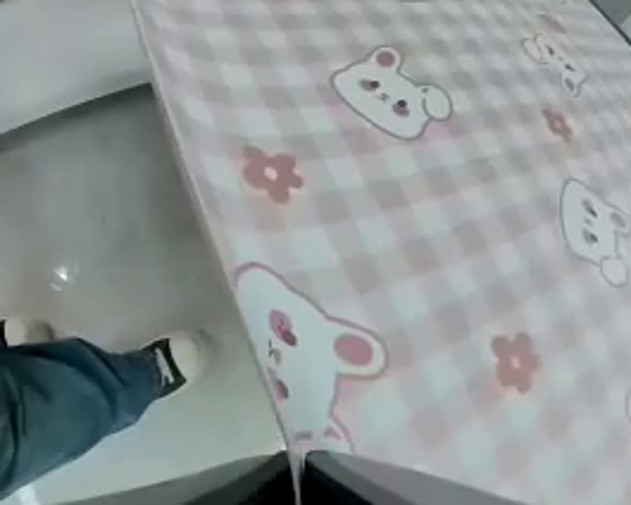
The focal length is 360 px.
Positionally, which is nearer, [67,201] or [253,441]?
[253,441]

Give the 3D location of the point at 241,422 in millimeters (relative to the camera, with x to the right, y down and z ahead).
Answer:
(-161, 368, 719)

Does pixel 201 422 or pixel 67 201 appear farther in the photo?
pixel 67 201

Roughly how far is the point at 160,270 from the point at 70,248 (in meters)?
0.254

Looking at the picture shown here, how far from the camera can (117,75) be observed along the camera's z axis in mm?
803

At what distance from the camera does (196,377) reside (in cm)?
74.1

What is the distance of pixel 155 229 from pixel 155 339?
0.275 meters

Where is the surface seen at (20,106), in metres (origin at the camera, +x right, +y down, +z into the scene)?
(-0.749, -0.387, 0.738)

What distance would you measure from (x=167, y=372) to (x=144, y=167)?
0.550 metres

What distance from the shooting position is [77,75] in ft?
2.554

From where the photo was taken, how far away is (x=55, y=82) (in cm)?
76.4

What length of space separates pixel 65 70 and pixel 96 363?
0.763 meters

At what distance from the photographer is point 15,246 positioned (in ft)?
2.575

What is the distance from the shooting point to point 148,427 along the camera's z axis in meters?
0.685

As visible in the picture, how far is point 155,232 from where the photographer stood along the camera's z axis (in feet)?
2.800

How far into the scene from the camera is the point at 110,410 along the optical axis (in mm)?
522

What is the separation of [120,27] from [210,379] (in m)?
0.968

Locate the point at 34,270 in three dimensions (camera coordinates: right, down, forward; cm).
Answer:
(-71.0, 3.5, 77.3)

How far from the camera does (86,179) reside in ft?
2.874

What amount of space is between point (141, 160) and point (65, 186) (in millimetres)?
223
